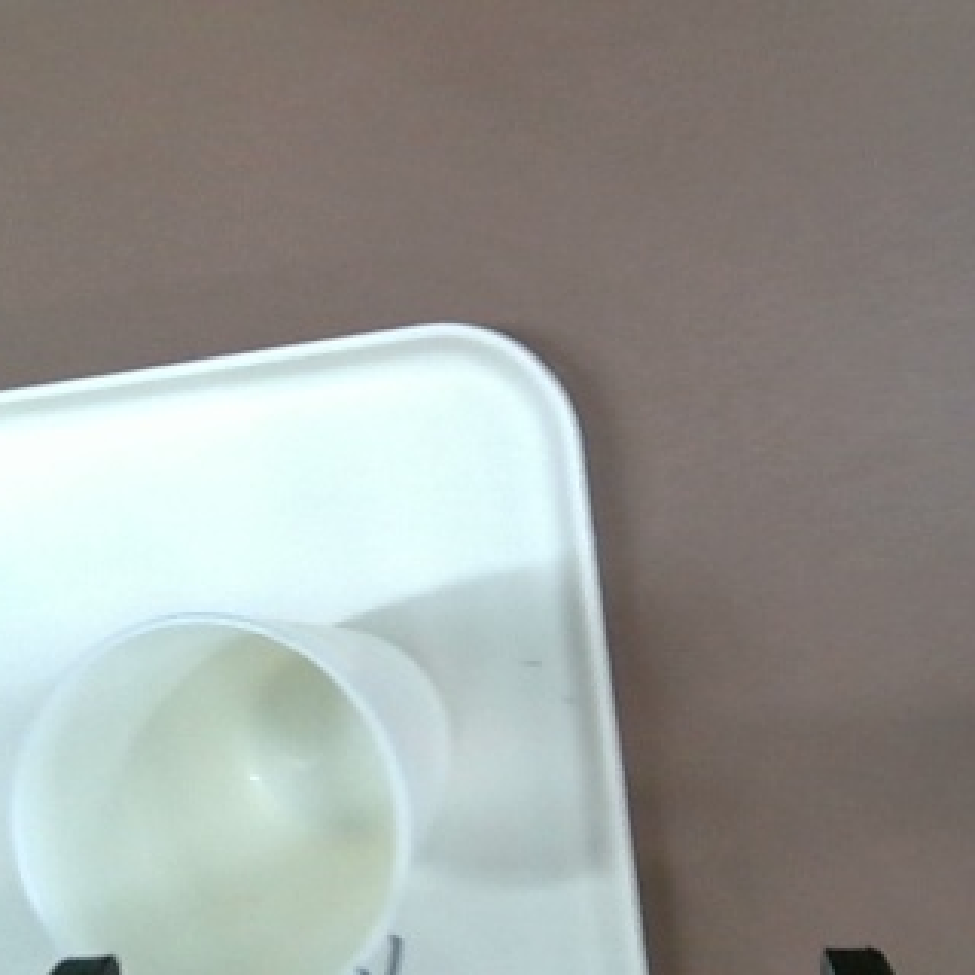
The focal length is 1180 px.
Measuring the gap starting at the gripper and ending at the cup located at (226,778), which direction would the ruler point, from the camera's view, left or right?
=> Left
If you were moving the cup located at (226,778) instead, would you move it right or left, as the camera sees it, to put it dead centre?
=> Right
